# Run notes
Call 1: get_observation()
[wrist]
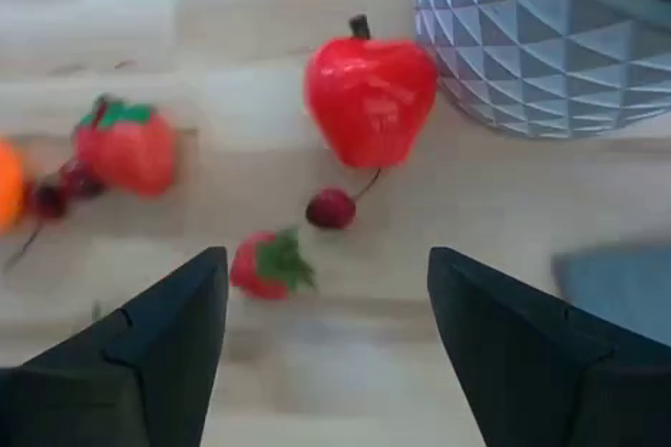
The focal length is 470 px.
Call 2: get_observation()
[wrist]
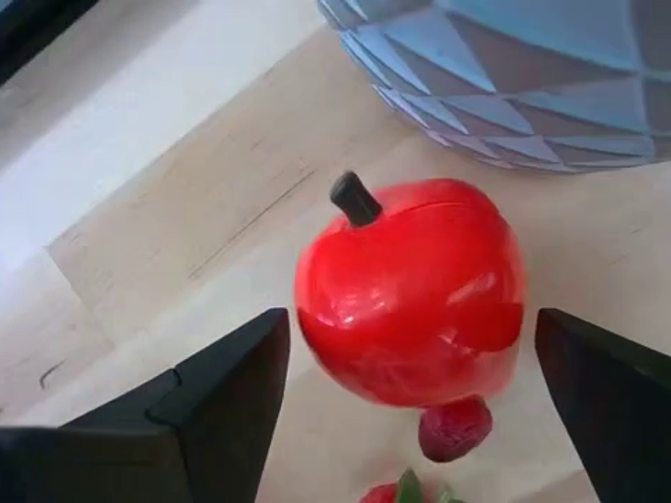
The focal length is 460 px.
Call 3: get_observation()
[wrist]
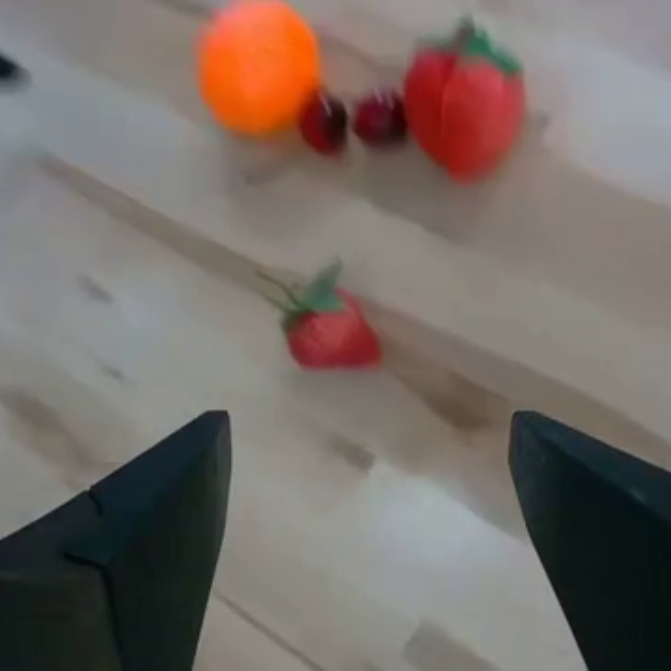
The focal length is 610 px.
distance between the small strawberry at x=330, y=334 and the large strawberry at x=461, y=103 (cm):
9.2
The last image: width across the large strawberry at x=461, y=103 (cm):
4.7
